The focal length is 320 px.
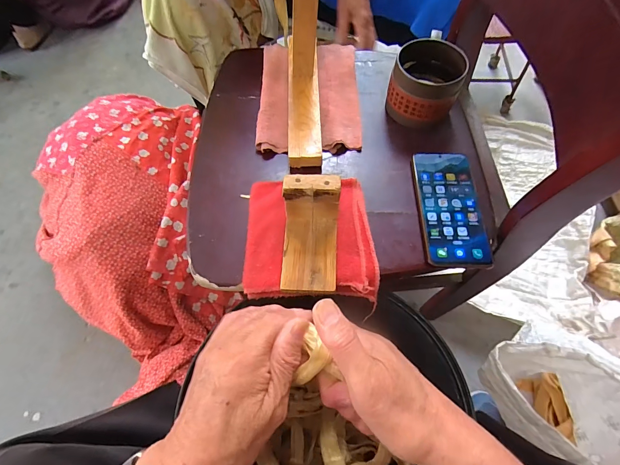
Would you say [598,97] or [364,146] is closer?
[598,97]

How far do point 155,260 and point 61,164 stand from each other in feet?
1.019

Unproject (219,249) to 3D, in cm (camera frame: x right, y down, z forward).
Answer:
(-11.1, 2.1, 39.8)

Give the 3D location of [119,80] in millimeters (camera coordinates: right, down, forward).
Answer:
(-713, -571, 1207)

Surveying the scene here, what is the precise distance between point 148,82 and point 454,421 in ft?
4.692

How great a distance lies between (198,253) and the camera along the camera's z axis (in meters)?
0.394

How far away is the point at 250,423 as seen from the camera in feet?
0.703

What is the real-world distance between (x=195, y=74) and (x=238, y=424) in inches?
27.08

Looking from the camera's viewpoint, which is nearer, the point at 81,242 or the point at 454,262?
the point at 454,262

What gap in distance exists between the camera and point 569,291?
0.743 meters

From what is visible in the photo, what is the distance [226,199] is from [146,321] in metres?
0.428

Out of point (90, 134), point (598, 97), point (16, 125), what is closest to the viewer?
point (598, 97)

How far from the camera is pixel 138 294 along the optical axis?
2.178 feet

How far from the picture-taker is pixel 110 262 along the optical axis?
0.621 m

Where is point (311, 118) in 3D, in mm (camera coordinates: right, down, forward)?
(2, -163, 461)

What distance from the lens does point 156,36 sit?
610 mm

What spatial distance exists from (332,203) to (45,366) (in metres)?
0.836

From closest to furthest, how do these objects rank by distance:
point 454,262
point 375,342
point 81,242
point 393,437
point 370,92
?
point 393,437, point 375,342, point 454,262, point 370,92, point 81,242

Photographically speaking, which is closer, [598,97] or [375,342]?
[375,342]

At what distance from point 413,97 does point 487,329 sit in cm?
59.5

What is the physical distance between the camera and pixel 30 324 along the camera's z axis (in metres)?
0.810

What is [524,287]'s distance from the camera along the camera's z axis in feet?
2.539

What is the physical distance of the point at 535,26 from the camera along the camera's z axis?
1.245 ft
